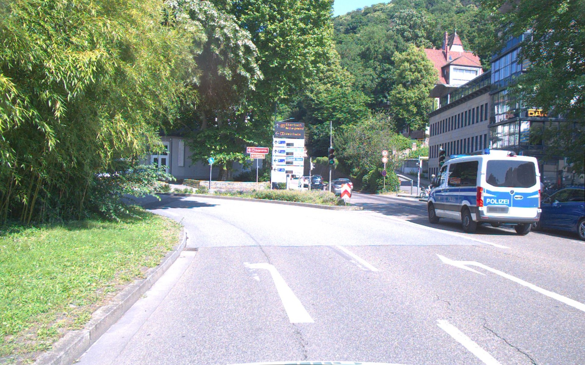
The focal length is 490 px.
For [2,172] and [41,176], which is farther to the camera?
[41,176]

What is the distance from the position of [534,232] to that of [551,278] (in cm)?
860

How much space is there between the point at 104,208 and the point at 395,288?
30.2ft

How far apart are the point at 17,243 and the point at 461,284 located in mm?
7731

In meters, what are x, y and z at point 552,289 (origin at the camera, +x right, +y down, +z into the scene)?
(3.58, 1.47, 6.90)

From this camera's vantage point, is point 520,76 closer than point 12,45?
No

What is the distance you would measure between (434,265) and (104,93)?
25.5 feet

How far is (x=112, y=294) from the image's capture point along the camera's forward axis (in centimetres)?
570

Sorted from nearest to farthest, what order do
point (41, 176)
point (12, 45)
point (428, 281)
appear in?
point (428, 281)
point (12, 45)
point (41, 176)

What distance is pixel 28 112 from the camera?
900 cm

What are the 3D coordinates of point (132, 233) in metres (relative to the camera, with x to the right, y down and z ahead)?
(-3.70, 1.15, 11.01)

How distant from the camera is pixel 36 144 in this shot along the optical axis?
410 inches

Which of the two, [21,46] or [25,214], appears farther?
[25,214]

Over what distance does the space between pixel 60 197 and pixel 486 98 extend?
5142cm

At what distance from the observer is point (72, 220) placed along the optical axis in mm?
13182

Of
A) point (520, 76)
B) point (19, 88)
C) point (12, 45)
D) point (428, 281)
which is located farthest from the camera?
point (520, 76)

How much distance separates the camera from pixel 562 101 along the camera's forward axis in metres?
16.8

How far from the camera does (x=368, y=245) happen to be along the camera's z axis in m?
11.4

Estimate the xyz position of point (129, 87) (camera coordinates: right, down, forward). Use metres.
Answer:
(-4.84, -2.52, 14.16)

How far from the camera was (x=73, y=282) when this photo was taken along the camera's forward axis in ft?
19.6

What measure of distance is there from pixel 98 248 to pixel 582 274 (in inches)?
323

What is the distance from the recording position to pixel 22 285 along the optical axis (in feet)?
18.6

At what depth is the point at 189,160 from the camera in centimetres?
5942
